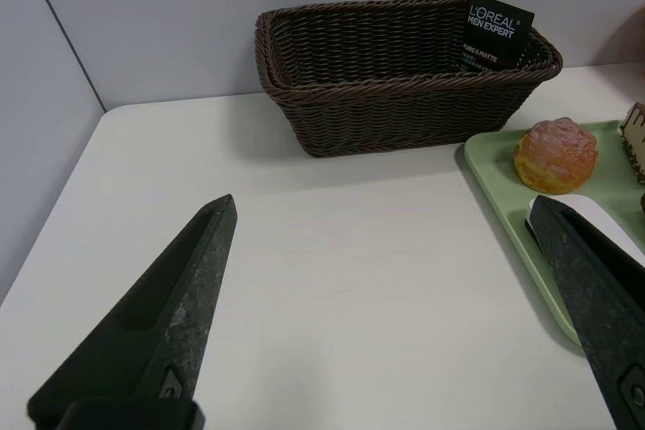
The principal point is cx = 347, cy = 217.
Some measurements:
Can you work out the 3D position of the bun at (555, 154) relative to the camera? Please use x right, y up, z backward and give the numbers in m. (0.189, 0.057, -0.359)
